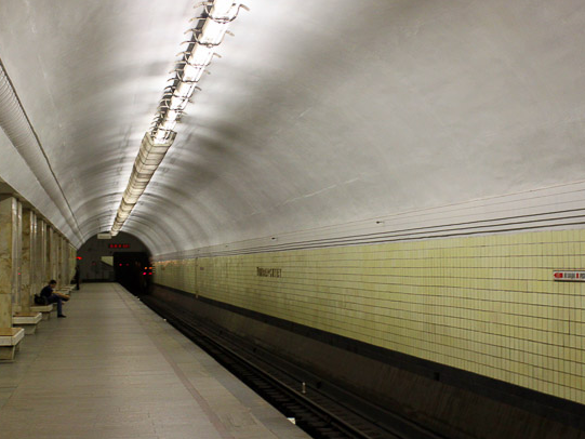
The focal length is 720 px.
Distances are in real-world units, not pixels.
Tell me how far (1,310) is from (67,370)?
3965 millimetres

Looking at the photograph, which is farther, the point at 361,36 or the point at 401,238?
the point at 401,238

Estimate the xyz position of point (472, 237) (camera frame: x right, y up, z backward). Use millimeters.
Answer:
(1854, -185, -7556)

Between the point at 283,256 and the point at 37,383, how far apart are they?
6.86 m

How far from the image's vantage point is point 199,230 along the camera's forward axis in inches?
940

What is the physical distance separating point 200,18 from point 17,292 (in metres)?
9.60

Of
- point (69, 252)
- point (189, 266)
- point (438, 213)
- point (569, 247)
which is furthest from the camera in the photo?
point (69, 252)

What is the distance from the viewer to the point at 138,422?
643cm

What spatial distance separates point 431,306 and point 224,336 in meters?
12.7

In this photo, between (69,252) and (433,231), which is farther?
(69,252)

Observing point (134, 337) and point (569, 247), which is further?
point (134, 337)

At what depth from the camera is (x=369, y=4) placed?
613cm

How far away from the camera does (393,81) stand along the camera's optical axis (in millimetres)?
7196

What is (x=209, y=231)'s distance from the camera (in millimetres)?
22399

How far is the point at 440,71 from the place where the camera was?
6.51 metres

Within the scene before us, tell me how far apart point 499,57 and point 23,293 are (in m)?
13.0

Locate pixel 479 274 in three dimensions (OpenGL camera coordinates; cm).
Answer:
(190, -56, -743)

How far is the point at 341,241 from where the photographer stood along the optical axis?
11.3 m

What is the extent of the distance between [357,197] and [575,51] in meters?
5.09

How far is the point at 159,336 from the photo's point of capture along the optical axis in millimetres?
13961

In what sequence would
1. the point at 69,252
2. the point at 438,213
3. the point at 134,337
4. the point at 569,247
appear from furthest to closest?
the point at 69,252 → the point at 134,337 → the point at 438,213 → the point at 569,247

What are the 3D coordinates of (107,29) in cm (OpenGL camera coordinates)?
(-180, 185, -694)

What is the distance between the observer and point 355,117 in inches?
330
